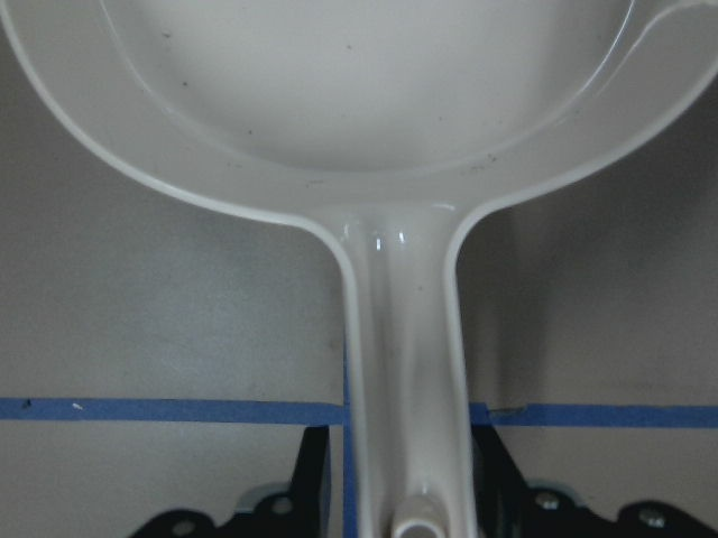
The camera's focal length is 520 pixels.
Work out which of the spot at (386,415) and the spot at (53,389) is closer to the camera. The spot at (386,415)
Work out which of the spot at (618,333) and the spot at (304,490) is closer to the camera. The spot at (304,490)
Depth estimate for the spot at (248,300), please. 210 mm
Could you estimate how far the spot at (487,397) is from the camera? 214 mm
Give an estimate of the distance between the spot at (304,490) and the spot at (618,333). 148 mm
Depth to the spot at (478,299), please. 207 mm
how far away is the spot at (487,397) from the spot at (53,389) 182 mm
